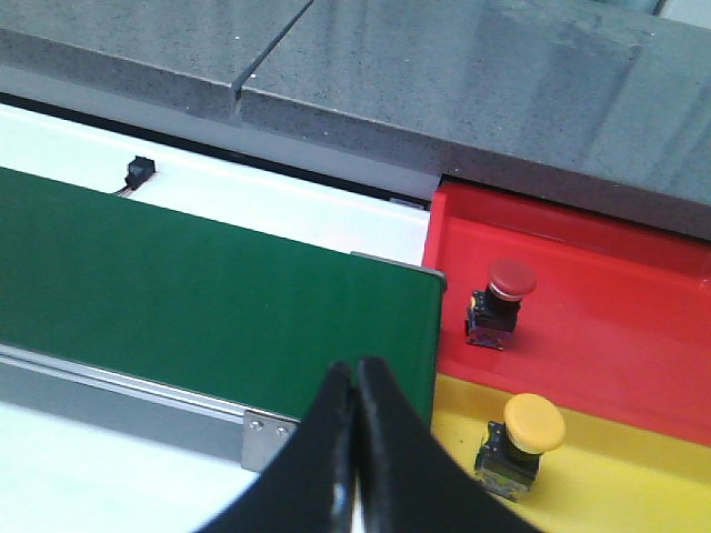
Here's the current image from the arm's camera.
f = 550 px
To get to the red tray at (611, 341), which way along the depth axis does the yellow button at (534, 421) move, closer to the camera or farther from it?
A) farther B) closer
A)
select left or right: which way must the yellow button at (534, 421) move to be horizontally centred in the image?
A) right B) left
B)
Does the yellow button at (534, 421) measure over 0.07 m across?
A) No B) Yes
A)
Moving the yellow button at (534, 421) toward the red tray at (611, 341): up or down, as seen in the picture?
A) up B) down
A)
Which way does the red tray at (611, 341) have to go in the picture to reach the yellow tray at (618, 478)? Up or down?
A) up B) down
B)
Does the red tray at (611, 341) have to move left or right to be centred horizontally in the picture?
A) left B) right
A)
